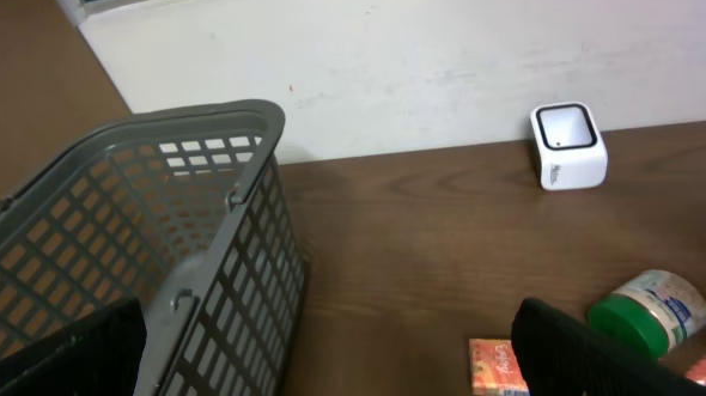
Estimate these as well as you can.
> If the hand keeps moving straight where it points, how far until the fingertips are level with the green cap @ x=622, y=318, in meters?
around 0.215m
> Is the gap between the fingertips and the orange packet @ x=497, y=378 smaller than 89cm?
yep
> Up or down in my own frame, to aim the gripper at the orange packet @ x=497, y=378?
down
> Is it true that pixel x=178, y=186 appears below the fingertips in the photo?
nope
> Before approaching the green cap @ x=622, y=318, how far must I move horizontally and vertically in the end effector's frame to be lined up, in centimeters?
right by 29.7cm, then down by 22.1cm
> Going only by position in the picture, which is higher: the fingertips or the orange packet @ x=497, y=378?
the fingertips
